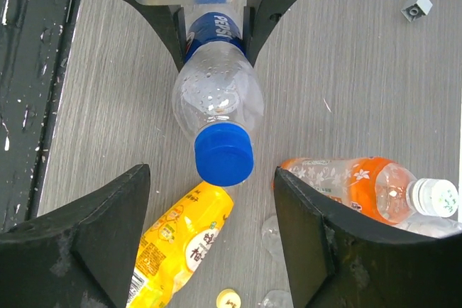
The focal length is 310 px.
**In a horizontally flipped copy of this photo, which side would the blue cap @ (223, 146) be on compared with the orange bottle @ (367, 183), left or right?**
Right.

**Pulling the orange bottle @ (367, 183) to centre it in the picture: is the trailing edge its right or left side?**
Right.

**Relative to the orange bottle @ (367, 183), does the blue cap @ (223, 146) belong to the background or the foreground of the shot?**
The foreground.

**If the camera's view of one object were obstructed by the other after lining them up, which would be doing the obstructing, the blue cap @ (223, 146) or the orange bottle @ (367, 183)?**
The blue cap.

